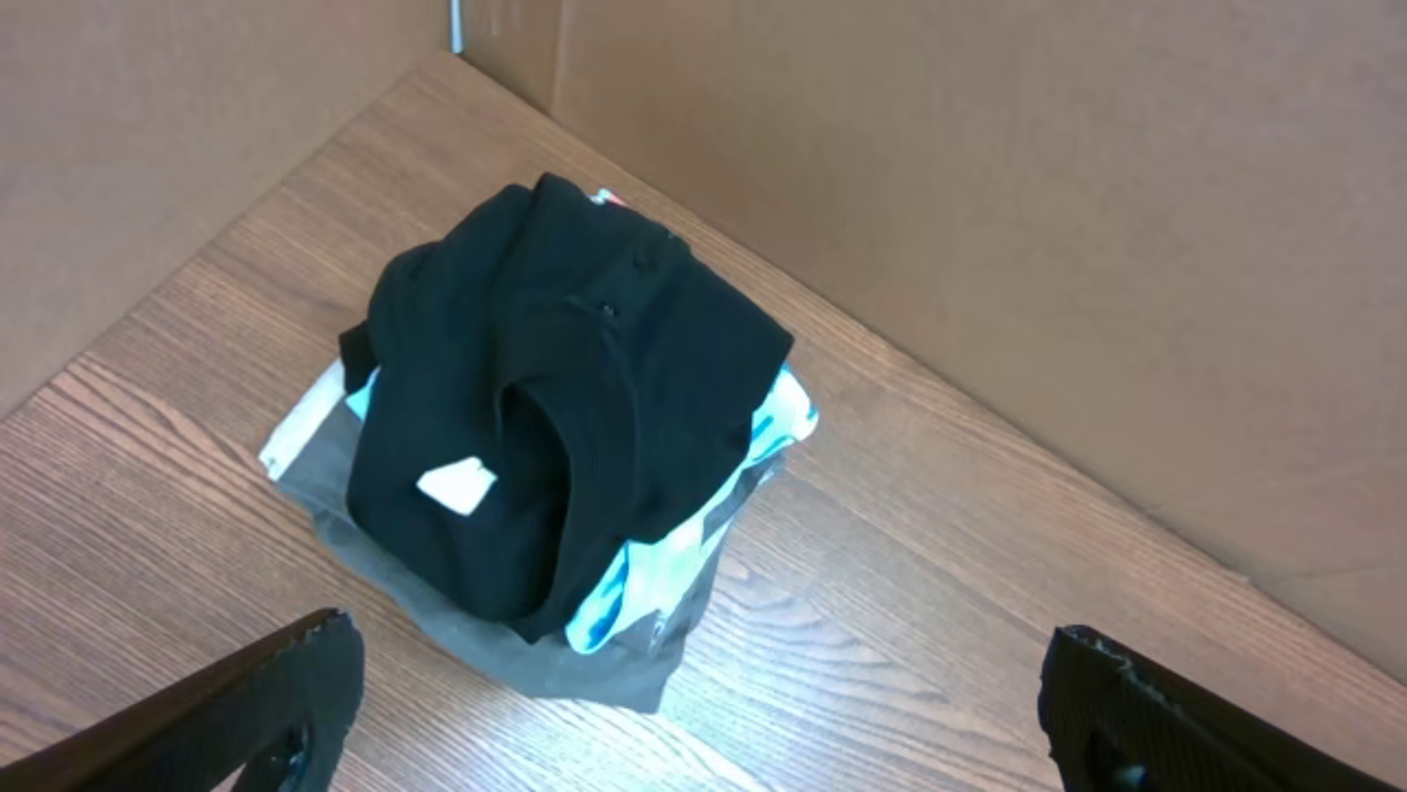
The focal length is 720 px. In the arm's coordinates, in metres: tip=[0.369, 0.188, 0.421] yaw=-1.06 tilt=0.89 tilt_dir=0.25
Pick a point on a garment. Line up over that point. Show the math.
Garment: at (579, 359)
Where the gripper would land: (515, 680)
Gap right in the picture: about 0.005 m
Gap up in the picture: about 0.143 m
Picture right, in the arm's axes = (cos(yaw), sin(yaw)) = (cos(-1.06), sin(-1.06)) = (0.489, -0.872)
Picture up, in the arm's axes = (-sin(yaw), cos(yaw)) = (0.872, 0.489)
Move = gap right * picture right + gap up * picture up = 0.005 * (0.489, -0.872) + 0.143 * (0.872, 0.489) = (0.127, 0.066) m
Target = tip + move = (0.369, 0.188) + (0.127, 0.066) = (0.496, 0.254) m
Distance to move = sqrt(0.127^2 + 0.066^2) = 0.143 m
Lined up to begin with (within 0.02 m)? 0.143 >= 0.02, so no
